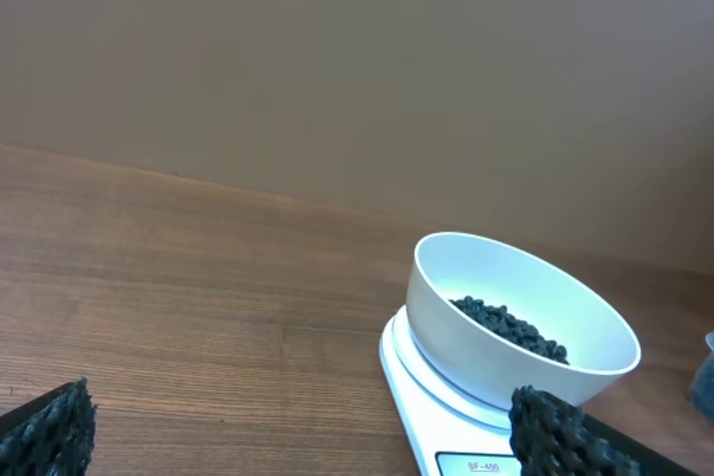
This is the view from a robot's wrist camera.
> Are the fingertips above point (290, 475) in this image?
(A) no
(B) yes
(B) yes
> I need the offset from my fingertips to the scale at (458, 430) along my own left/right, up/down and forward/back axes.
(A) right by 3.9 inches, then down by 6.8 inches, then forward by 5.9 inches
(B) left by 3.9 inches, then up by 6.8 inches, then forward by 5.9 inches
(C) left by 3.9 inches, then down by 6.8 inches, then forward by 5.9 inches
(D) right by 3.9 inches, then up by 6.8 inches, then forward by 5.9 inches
(A) right by 3.9 inches, then down by 6.8 inches, then forward by 5.9 inches
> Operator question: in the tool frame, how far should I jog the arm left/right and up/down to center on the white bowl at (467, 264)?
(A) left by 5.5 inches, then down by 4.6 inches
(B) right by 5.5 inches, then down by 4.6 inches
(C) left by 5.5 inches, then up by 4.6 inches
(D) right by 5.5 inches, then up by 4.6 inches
(B) right by 5.5 inches, then down by 4.6 inches
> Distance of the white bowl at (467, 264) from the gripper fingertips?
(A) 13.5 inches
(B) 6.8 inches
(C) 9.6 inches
(A) 13.5 inches
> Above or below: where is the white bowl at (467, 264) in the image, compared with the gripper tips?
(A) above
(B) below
(A) above
